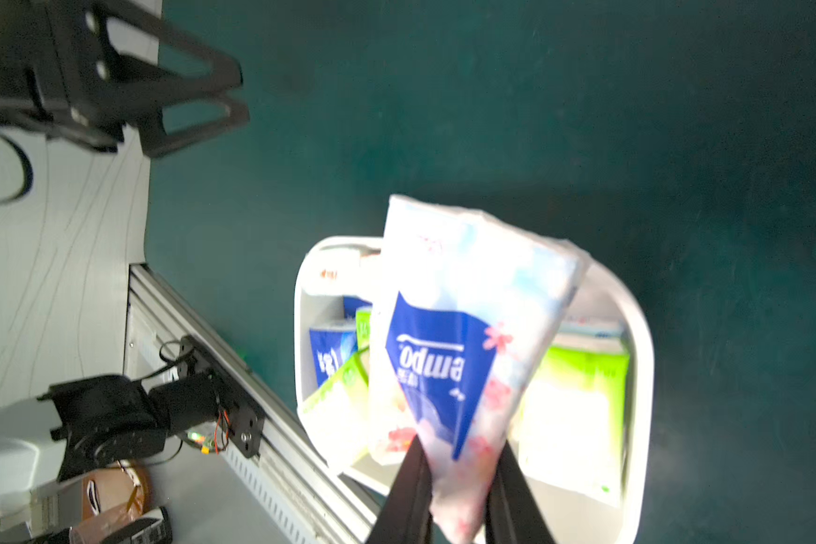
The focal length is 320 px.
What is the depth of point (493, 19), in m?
0.23
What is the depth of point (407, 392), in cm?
8.1
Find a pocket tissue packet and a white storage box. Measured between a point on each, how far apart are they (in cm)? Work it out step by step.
Pocket tissue packet: at (478, 284), depth: about 7.5 cm
White storage box: at (594, 529), depth: about 17.8 cm
Gap across the image: about 15.2 cm
Depth gap = 17.8 - 7.5 = 10.3 cm
Total distance = sqrt(gap across the image^2 + depth gap^2) = sqrt(15.2^2 + 10.3^2) = 18.4 cm
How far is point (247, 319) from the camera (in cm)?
39.7
